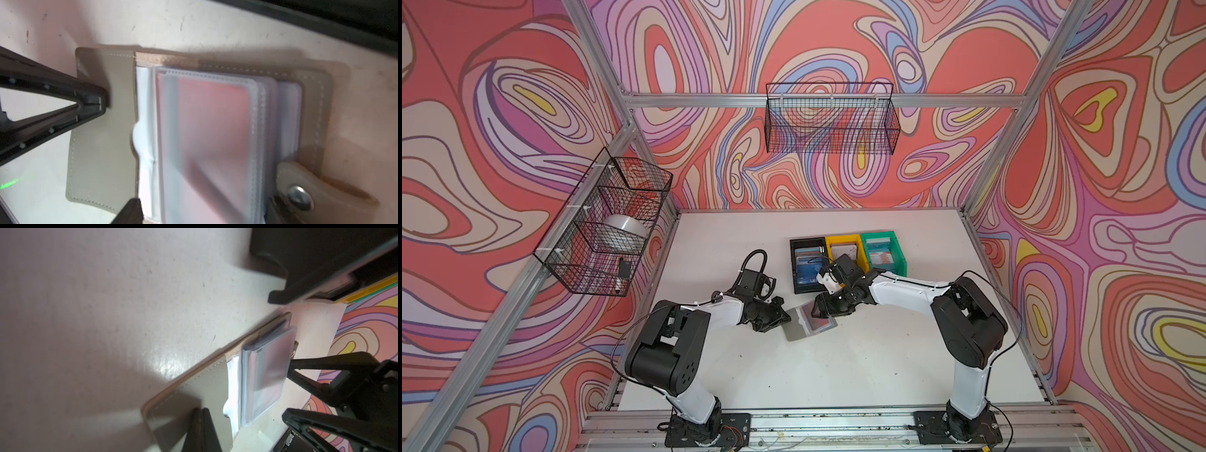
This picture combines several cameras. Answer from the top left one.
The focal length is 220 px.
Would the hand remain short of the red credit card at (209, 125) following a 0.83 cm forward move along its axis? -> yes
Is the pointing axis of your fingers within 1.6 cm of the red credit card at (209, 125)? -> no
